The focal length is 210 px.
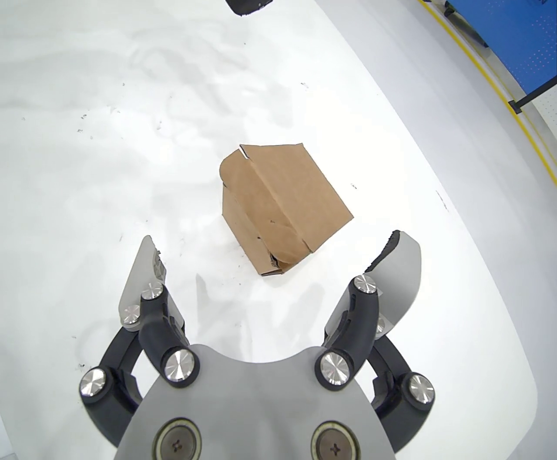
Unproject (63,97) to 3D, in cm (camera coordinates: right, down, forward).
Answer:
(-25.0, -16.2, 24.4)

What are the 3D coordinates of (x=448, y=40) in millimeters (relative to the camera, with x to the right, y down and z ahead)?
(1847, -1840, 1761)

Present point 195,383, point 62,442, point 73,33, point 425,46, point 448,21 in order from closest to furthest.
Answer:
point 195,383, point 62,442, point 73,33, point 425,46, point 448,21

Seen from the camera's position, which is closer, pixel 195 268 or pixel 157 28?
pixel 195 268

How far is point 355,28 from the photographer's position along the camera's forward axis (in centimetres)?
151.0

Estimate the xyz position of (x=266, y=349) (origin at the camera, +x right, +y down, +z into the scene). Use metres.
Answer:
(0.002, 0.128, 0.213)

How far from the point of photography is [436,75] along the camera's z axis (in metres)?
1.552

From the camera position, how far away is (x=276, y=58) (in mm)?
315

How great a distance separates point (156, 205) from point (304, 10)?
450 mm

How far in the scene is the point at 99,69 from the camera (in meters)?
0.262

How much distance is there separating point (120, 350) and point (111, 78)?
0.338 m

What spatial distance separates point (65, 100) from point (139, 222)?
0.191 meters

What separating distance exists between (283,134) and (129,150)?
0.190 meters

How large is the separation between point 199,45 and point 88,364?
41.9cm

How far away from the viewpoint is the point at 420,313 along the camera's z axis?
249 mm

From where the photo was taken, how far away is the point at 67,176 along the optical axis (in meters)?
0.223

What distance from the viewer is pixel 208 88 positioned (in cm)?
28.0

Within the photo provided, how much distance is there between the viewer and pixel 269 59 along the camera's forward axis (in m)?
0.312

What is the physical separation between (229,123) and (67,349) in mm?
296

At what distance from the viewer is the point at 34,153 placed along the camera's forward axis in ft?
0.731

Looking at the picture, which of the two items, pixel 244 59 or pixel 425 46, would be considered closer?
pixel 244 59

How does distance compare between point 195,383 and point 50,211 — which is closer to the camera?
point 195,383

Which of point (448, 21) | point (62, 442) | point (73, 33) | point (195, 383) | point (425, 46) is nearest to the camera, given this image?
point (195, 383)
